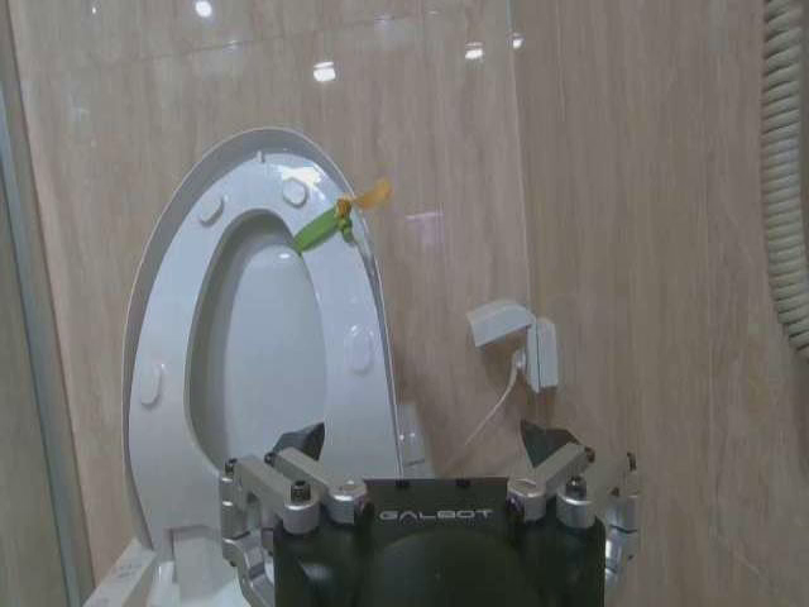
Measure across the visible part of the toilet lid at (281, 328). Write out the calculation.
True size ≈ 38.1 cm
Edges: (124, 348), (384, 316)
Apparent size = √((384 − 124)² + (348 − 316)²) = 262 px
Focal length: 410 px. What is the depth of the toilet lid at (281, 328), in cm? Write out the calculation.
Distance = focal length × true size / apparent size = 410 × 38.1 / 262 = 59.6 cm
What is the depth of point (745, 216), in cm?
32.1
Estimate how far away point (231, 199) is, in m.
0.63
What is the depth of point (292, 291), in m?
0.63
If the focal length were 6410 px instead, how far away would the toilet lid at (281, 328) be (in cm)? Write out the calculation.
Distance = focal length × true size / apparent size = 6410 × 38.1 / 262 = 932.1 cm
